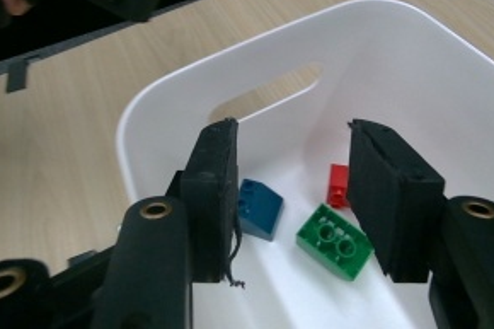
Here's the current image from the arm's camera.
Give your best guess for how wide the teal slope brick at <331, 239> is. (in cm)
3.3 cm
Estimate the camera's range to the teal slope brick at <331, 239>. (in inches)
10.1 in
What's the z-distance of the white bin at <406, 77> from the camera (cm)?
23.8 cm
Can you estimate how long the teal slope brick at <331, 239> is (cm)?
4.7 cm
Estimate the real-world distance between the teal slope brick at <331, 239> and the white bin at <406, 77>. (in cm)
12.1 cm
